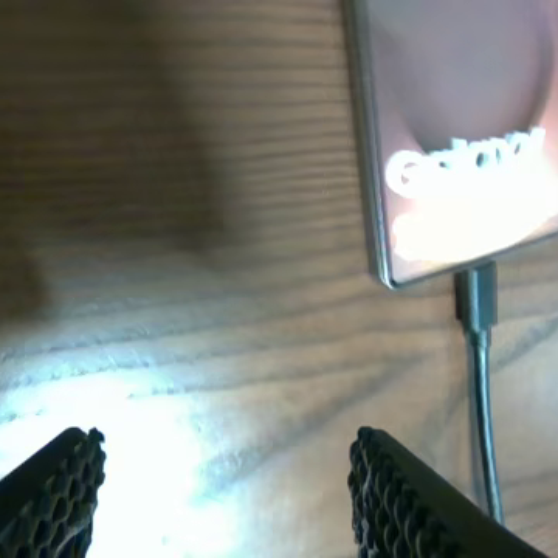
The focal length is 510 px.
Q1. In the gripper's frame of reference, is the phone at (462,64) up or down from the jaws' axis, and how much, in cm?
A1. up by 6.5

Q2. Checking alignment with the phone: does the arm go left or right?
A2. right

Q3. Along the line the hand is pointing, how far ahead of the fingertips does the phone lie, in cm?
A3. 8.5

